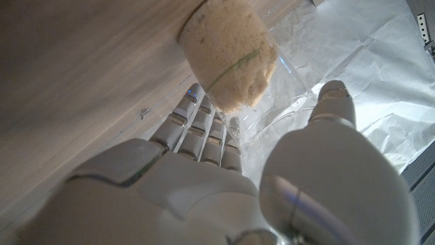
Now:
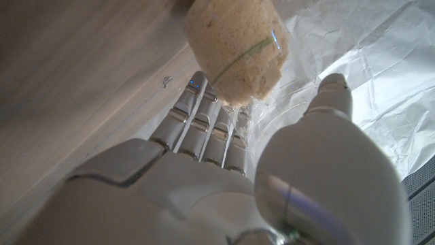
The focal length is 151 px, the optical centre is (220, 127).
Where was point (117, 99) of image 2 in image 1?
[86, 136]
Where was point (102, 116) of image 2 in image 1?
[68, 154]
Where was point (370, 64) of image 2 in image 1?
hidden
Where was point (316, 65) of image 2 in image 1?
[290, 95]
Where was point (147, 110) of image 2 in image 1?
[124, 138]
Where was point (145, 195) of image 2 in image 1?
on the gripper
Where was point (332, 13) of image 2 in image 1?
[300, 51]
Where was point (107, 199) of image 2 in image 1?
on the gripper
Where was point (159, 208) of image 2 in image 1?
on the gripper
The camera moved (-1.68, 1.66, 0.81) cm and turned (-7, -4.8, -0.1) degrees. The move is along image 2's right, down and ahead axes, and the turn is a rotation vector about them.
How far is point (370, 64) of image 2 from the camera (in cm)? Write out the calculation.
Same point in image 1: hidden, so can't triangulate
Depth by eye ≈ 48.3 cm
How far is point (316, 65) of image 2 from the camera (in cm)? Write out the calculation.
Same point in image 1: (290, 95)
Lens distortion: small, but non-square pixels can throw off triangulation
Depth by eye ≈ 49.2 cm
